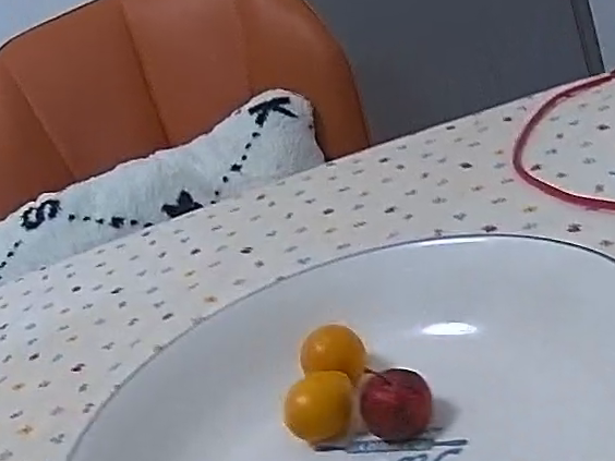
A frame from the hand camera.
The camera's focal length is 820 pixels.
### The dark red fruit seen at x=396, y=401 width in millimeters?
25

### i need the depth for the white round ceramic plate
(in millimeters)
264

